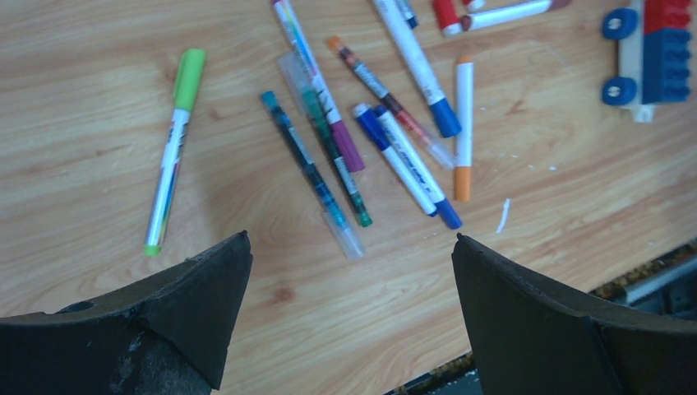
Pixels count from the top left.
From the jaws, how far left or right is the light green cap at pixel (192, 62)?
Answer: 10.7 cm to the left
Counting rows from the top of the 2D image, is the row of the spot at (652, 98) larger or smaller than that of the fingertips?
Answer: smaller
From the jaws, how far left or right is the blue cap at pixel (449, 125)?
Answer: 7.8 cm to the right
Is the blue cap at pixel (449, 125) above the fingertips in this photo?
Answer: yes
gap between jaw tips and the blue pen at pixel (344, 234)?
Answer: 12.7 cm
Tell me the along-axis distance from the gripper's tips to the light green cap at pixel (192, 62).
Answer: 13.9 cm
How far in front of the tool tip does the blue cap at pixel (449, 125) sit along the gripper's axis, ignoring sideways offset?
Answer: 15.1 cm
